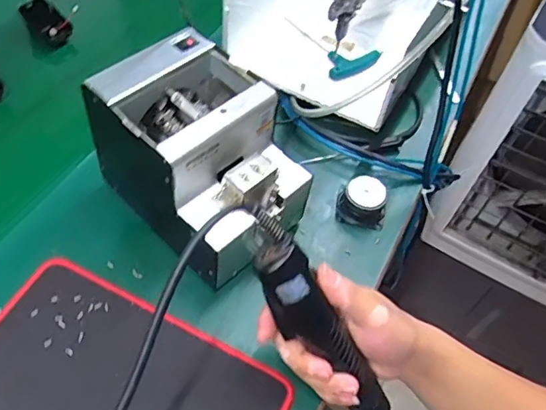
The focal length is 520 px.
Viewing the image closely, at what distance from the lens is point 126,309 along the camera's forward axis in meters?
0.478

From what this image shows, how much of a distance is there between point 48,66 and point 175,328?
0.453m

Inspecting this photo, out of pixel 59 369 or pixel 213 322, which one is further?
pixel 213 322

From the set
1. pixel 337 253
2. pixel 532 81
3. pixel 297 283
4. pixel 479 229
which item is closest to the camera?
pixel 297 283

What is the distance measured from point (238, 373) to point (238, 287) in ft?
0.266

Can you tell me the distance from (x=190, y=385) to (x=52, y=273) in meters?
0.172

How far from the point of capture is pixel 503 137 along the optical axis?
2.606 ft

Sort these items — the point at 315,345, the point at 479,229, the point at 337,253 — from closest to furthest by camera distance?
the point at 315,345 < the point at 337,253 < the point at 479,229

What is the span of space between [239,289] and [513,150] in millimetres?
501

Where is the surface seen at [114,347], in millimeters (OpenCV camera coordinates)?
(-140, 127, 454)

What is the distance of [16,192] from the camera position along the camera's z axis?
745 millimetres

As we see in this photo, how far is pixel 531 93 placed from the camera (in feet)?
2.344

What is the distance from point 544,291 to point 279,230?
28.78 inches

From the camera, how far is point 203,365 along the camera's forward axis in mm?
465

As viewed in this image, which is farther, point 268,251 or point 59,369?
point 59,369

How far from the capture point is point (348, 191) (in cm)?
55.9

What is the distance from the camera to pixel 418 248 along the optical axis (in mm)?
1026

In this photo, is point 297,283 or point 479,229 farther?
point 479,229

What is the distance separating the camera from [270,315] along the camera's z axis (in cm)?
40.0

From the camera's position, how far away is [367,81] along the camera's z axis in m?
0.706

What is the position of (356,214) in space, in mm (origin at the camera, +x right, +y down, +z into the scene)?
(88, 10, 558)

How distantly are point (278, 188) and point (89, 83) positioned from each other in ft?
0.621

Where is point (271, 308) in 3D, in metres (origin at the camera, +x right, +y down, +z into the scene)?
(-0.001, 0.078, 0.395)
